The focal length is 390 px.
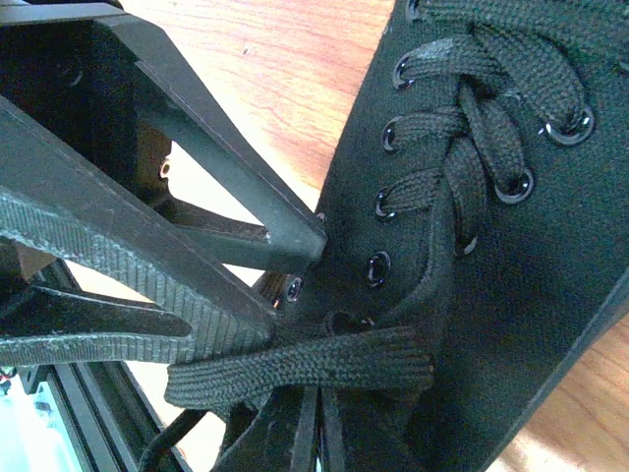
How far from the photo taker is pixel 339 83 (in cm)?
16.2

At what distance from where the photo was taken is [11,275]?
8.6cm

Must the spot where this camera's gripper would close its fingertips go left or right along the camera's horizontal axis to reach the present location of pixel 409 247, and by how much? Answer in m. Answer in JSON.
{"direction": "right", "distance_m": 0.020}

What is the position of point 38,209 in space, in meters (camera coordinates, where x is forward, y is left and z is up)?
(0.060, 0.043, 0.004)

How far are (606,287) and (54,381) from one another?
1.253 feet

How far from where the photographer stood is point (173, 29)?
24.6 centimetres

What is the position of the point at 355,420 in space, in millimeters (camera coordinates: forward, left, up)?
(60, -6, -29)

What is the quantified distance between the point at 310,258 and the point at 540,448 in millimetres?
85

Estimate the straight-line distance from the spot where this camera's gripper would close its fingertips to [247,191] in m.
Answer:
0.049

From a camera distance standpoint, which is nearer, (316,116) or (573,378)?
(573,378)

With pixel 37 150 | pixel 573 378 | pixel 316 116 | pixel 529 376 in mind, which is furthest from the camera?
pixel 316 116

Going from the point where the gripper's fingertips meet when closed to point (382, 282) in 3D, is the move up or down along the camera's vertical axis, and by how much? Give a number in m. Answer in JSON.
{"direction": "up", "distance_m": 0.023}

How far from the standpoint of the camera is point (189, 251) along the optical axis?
0.071 meters

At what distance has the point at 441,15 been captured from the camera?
0.286 ft

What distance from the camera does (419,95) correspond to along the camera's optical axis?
90 mm

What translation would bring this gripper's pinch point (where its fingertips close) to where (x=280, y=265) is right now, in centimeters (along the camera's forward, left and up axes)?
(1.3, 1.1, 2.6)

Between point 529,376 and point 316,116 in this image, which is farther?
point 316,116

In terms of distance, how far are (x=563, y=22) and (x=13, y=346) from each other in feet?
0.422

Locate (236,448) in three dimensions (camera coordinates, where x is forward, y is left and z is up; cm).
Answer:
(5.3, 1.1, -3.0)

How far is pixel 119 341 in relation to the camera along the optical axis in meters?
0.079

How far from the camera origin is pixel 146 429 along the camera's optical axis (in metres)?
0.246

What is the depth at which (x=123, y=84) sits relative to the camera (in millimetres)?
96

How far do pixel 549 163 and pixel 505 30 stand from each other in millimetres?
29

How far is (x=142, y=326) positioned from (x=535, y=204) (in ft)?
0.285

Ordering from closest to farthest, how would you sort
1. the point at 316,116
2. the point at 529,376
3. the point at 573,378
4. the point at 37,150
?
the point at 37,150 < the point at 529,376 < the point at 573,378 < the point at 316,116

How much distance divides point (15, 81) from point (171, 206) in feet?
0.162

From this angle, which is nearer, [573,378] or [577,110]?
[577,110]
